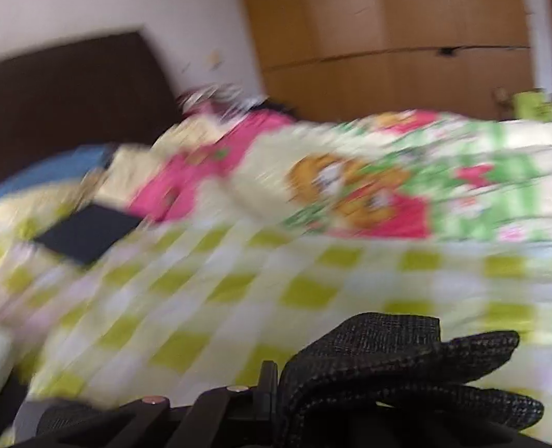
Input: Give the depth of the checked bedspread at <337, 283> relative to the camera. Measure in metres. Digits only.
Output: 0.44
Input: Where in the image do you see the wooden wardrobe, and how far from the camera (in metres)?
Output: <389, 19>, 1.85 m
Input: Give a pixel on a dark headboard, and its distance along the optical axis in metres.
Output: <0, 102>, 0.87 m
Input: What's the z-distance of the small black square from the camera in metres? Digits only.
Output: 0.74
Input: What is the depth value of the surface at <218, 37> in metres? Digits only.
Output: 2.00
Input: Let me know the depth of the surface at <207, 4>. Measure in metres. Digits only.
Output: 1.89
